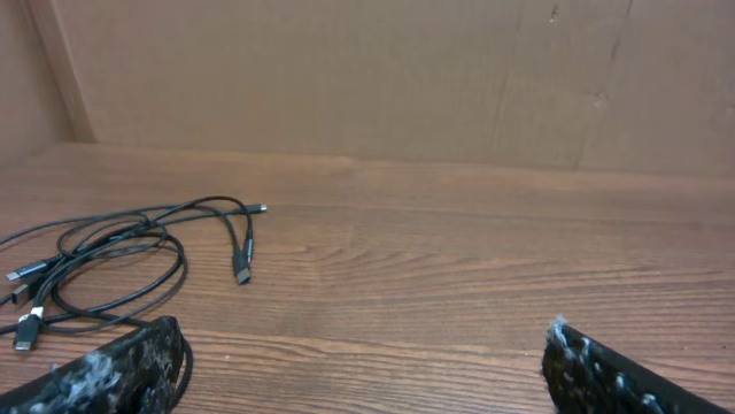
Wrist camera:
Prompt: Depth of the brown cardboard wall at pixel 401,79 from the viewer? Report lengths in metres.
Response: 0.560 m

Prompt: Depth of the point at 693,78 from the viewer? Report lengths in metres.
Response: 0.538 m

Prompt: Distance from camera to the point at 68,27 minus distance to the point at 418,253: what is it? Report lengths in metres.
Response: 0.153 m

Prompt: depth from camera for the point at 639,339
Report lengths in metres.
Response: 0.308 m

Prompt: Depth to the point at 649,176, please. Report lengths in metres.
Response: 0.595 m

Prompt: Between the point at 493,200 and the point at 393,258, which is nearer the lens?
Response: the point at 393,258

